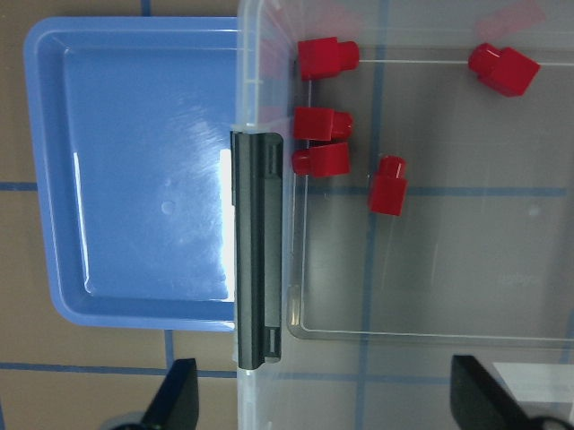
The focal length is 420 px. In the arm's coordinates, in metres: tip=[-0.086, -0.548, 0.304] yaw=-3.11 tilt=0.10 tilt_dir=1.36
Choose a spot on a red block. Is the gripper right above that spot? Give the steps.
Red block: at (507, 71)
Spot straight below the gripper: (308, 210)
Offset right in the image ~ 0.183 m
Offset up in the image ~ 0.136 m
Image right, in the arm's axes = (cos(yaw), sin(yaw)) = (cos(-3.11), sin(-3.11)) = (-1.000, -0.032)
Image up, in the arm's axes = (-sin(yaw), cos(yaw)) = (0.032, -1.000)
Move = offset right * image right + offset up * image up = 0.183 * (-1.000, -0.032) + 0.136 * (0.032, -1.000) = (-0.179, -0.142) m
Target = tip + move = (-0.086, -0.548) + (-0.179, -0.142) = (-0.265, -0.690) m
Distance to move = sqrt((-0.179)**2 + (-0.142)**2) = 0.228 m
Lined up (within 0.02 m)? 0.228 >= 0.02, so no
